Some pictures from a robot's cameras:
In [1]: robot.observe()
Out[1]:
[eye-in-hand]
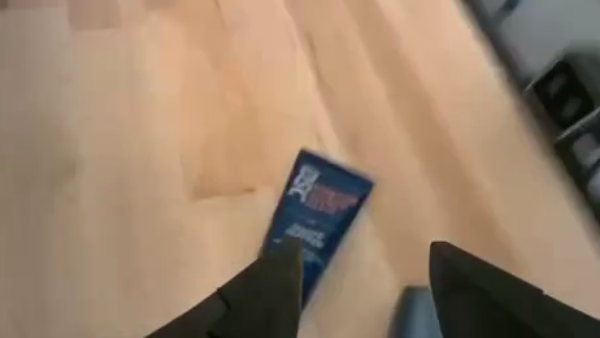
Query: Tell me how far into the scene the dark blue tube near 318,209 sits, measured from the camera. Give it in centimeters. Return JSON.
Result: {"result_cm": 22.6}
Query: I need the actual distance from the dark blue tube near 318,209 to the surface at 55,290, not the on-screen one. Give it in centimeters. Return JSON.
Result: {"result_cm": 13.0}
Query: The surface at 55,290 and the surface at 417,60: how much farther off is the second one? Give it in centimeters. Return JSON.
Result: {"result_cm": 11.5}
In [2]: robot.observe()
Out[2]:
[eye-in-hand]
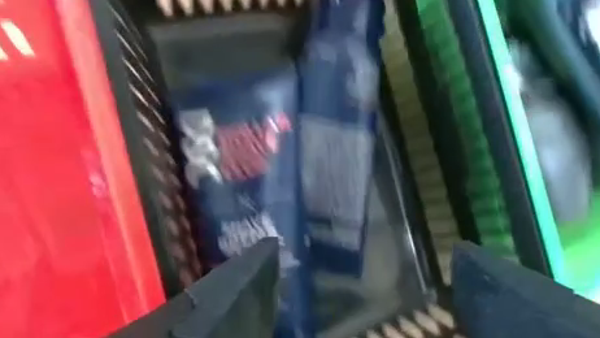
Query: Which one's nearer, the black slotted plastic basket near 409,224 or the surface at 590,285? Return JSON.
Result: {"result": "surface at 590,285"}
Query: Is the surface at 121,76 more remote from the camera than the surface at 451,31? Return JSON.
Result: {"result": false}
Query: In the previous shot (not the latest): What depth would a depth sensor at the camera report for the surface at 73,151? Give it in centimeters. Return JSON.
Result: {"result_cm": 22.9}
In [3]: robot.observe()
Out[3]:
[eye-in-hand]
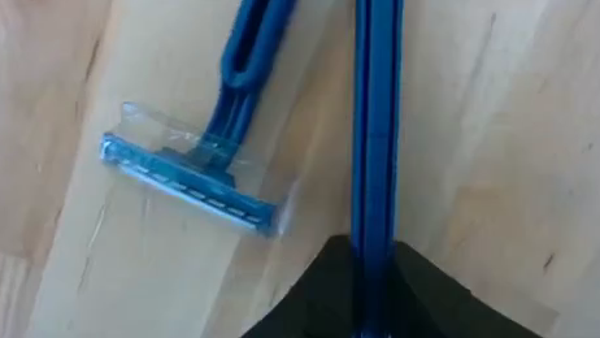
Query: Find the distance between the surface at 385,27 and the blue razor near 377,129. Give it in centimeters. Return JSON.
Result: {"result_cm": 2.0}
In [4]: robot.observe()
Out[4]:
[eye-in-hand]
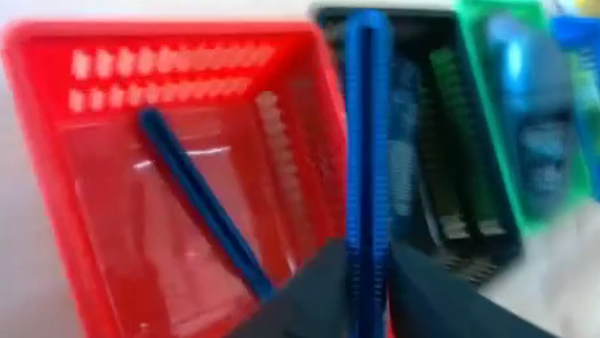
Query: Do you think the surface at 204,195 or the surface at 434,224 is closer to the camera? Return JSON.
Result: {"result": "surface at 204,195"}
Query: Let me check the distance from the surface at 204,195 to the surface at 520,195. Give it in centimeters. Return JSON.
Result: {"result_cm": 19.1}
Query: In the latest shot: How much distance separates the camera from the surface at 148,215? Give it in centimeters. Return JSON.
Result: {"result_cm": 18.7}
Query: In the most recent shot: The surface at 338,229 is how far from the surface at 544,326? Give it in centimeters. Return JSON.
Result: {"result_cm": 28.3}
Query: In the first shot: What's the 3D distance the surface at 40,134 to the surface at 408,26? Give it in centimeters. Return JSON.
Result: {"result_cm": 25.8}
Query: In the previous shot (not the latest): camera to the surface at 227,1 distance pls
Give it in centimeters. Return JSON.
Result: {"result_cm": 9.5}
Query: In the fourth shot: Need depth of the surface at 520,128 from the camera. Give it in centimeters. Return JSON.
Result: {"result_cm": 24.5}
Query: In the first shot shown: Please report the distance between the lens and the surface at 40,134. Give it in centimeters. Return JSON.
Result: {"result_cm": 23.0}
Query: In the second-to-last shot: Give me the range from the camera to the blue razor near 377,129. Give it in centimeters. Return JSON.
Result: {"result_cm": 8.8}
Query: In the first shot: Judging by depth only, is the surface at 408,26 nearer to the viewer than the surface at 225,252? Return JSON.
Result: {"result": false}
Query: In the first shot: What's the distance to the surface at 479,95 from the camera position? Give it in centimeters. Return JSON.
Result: {"result_cm": 30.8}
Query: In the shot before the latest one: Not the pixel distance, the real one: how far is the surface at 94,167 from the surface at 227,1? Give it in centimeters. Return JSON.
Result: {"result_cm": 5.0}
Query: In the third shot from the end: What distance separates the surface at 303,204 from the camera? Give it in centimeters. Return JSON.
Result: {"result_cm": 15.5}
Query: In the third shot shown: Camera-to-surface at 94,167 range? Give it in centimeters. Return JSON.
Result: {"result_cm": 10.3}
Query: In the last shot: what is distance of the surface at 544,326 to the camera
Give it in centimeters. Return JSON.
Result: {"result_cm": 35.7}
